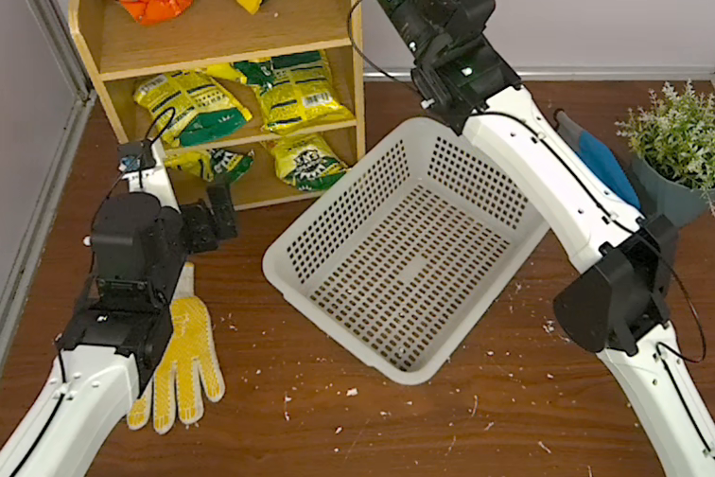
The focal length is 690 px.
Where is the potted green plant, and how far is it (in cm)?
(687, 150), 91.4 cm
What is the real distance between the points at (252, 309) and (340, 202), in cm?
19.3
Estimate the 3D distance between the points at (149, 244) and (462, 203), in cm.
54.1
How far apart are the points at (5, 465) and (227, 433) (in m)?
0.410
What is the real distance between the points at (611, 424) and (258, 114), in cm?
60.4
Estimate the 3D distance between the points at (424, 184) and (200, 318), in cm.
38.9
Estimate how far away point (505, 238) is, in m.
1.019
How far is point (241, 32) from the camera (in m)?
0.839
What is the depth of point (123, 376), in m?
0.568
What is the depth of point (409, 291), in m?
0.965
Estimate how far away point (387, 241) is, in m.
1.015
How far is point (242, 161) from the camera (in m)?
1.054
